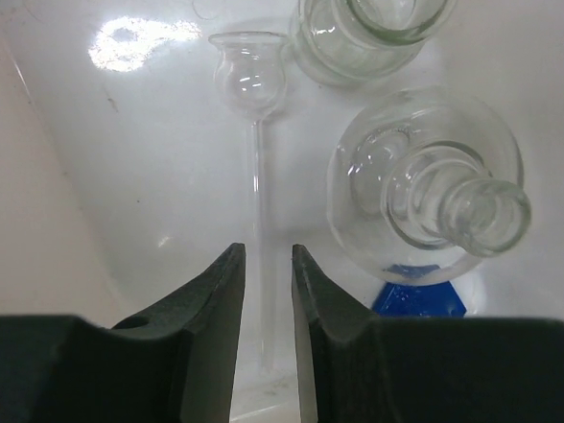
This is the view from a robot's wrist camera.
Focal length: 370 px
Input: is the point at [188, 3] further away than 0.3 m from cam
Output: nope
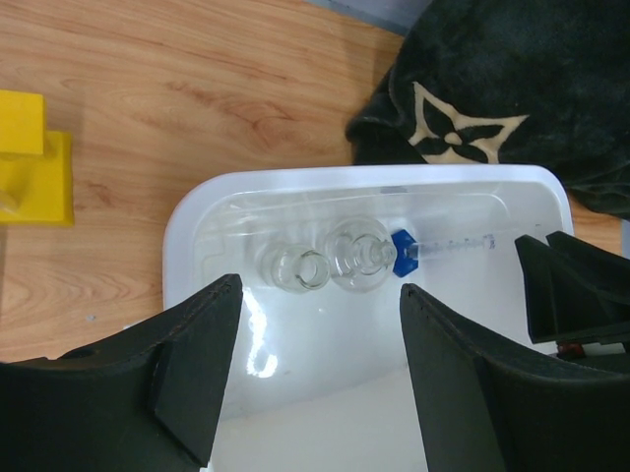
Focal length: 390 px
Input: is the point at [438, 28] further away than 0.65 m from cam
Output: nope
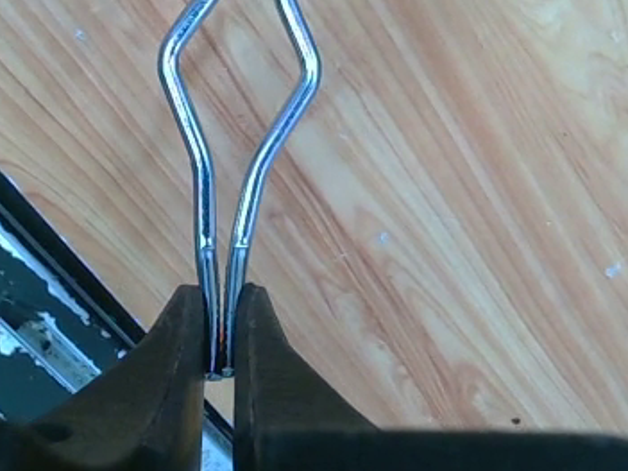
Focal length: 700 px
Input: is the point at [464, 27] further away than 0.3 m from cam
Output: nope
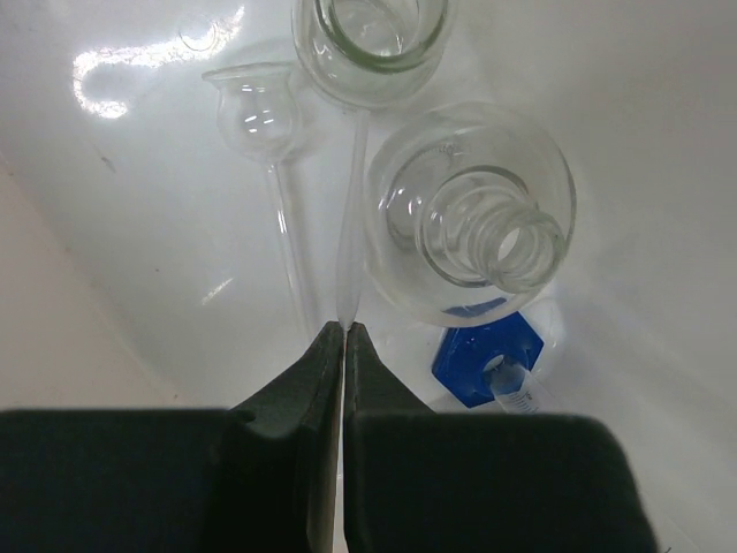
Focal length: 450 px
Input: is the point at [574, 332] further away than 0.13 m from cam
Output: yep
